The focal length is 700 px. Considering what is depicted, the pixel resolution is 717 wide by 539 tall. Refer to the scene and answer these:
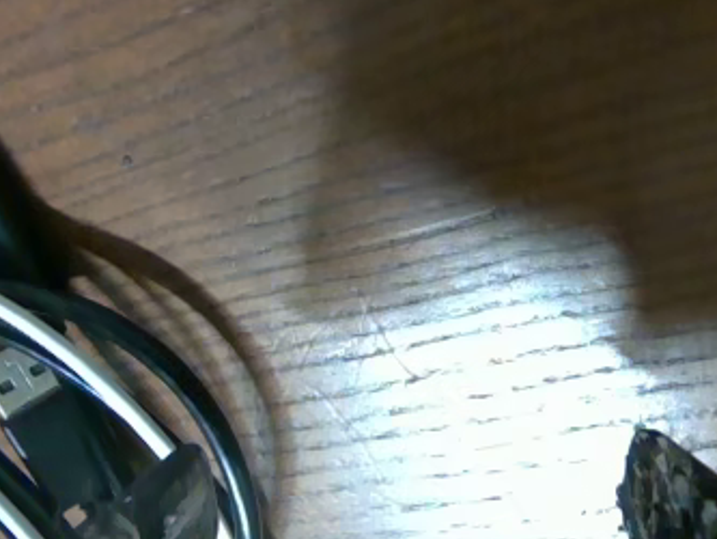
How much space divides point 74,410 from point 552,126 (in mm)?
98

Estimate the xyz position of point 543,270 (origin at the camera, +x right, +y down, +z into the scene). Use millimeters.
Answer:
(29, 0, 107)

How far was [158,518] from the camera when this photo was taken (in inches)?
3.35

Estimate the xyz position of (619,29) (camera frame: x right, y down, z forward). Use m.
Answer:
(0.036, -0.033, 0.092)

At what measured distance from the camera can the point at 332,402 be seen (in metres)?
0.127

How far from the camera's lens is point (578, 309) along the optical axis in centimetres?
10.8

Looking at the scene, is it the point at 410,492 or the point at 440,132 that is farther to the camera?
the point at 410,492

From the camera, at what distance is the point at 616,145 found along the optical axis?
0.098 meters

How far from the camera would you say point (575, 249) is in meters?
0.105

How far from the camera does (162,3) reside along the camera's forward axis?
0.354ft

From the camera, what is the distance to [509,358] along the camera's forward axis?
0.115 m

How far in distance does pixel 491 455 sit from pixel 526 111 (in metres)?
0.060

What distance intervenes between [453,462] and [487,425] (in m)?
0.010

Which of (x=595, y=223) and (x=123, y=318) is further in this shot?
(x=123, y=318)

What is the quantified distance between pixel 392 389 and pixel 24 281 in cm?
6.7

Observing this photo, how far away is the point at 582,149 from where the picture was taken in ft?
0.326

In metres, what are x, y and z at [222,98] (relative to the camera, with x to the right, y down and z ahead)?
(-0.021, -0.027, 0.111)

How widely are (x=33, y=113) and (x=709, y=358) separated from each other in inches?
4.64

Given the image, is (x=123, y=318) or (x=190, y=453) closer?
(x=190, y=453)

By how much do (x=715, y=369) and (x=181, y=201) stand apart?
0.298ft

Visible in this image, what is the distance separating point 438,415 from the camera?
0.122 meters
